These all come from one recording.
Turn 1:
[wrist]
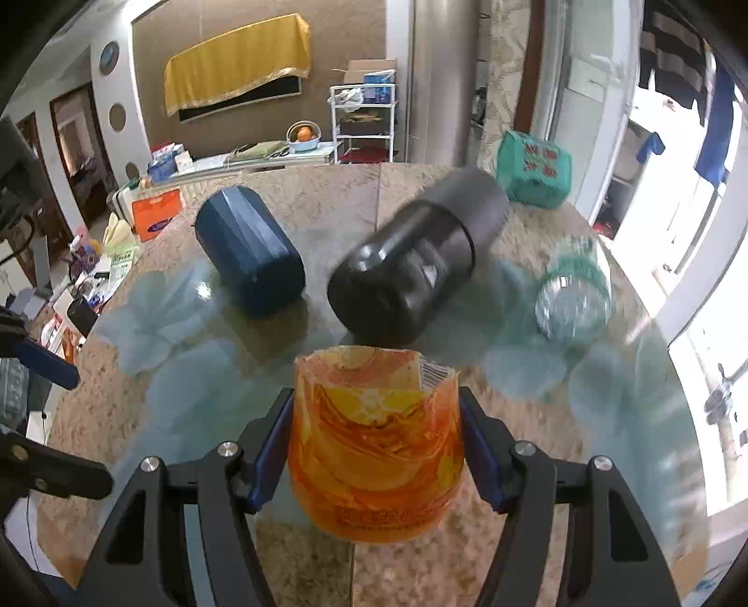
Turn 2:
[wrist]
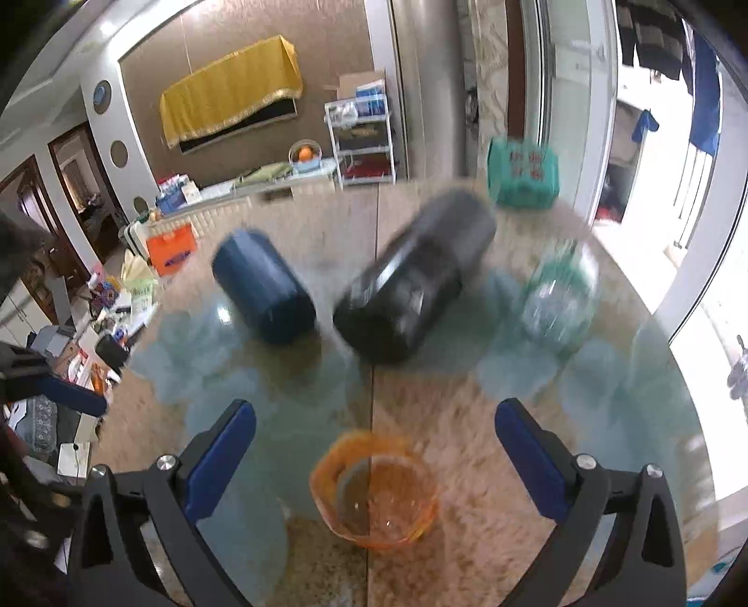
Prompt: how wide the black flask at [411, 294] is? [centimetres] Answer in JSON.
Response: {"value_cm": 6.9}

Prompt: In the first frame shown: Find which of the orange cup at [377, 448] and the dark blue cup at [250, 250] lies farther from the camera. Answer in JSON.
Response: {"value": "dark blue cup"}

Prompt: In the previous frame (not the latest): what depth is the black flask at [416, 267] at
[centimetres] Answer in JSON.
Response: {"value_cm": 17.0}

